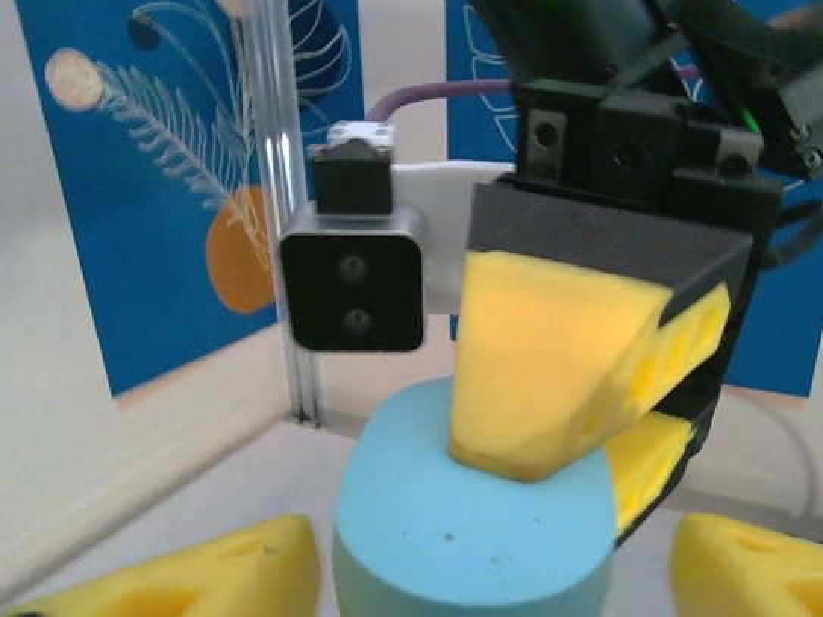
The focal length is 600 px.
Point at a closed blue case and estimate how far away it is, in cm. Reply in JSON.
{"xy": [455, 554], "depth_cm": 7.2}
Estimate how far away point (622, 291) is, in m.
0.084
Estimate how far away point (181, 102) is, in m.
0.645
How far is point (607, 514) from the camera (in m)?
0.080
